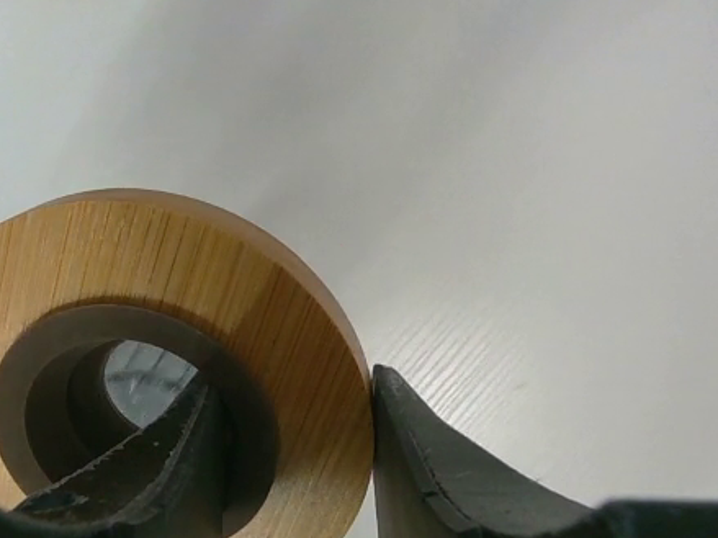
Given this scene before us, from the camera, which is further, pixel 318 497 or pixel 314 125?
pixel 314 125

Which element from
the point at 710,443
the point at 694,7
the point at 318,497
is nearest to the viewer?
the point at 318,497

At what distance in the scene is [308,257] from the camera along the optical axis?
0.340 m

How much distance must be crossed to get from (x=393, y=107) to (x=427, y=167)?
0.115 feet

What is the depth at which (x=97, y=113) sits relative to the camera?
0.333 meters

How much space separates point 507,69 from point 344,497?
0.841 ft

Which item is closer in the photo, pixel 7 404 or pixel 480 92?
pixel 7 404

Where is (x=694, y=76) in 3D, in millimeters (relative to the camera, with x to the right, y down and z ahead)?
(163, -94, 328)

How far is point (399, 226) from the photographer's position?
1.107 feet

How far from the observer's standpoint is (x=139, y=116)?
33.3 cm

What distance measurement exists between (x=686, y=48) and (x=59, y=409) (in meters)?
0.325

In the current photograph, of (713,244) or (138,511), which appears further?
(713,244)

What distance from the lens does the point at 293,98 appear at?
33.1cm

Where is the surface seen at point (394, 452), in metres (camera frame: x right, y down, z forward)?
(0.006, 0.029, 0.101)

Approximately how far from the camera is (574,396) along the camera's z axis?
0.346 metres

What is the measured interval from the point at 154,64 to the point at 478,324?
217 millimetres

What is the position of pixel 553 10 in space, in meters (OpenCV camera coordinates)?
(0.094, -0.126, 0.326)

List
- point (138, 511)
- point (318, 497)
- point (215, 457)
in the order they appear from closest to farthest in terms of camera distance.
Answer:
1. point (138, 511)
2. point (215, 457)
3. point (318, 497)

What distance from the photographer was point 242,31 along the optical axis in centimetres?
32.8

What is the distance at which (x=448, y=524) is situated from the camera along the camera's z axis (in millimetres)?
64

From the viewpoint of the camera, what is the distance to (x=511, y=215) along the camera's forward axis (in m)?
0.336

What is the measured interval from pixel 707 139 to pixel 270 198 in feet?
0.721

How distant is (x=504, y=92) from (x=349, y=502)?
9.87 inches
